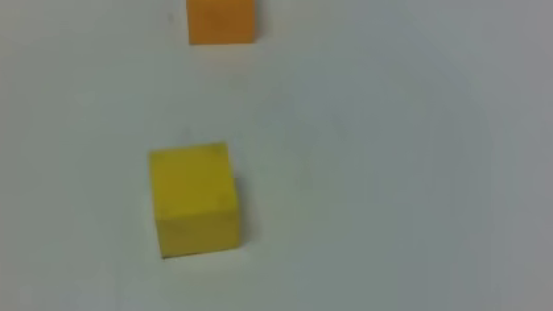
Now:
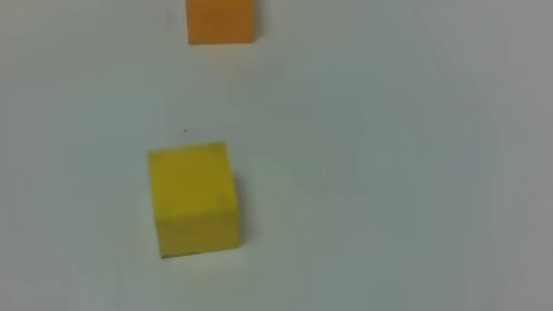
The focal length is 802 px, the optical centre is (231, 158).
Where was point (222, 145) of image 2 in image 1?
[223, 145]
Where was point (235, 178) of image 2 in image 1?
[236, 178]
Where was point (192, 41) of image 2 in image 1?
[192, 42]
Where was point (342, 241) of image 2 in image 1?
[343, 242]
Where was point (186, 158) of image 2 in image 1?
[187, 158]
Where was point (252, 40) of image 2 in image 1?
[253, 40]
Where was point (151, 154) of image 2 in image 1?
[152, 154]
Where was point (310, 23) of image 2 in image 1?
[311, 23]
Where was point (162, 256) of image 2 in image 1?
[163, 256]
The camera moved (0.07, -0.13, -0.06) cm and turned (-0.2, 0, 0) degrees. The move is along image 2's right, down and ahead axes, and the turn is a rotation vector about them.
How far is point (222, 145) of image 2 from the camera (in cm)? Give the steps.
Same point in image 1: (223, 145)
Lens distortion: small
Corrected for the turn = (223, 145) rotated by (0.2, 0, 0) degrees = (223, 142)
Shift in y = 142 − 145 = -3 px, too small to triangulate
Depth ≈ 40.1 cm
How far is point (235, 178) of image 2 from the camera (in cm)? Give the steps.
Same point in image 1: (236, 178)
Lens distortion: small
Corrected for the turn = (236, 178) rotated by (0.2, 0, 0) degrees = (236, 175)
Shift in y = 175 − 178 = -3 px, too small to triangulate
Depth ≈ 44.0 cm
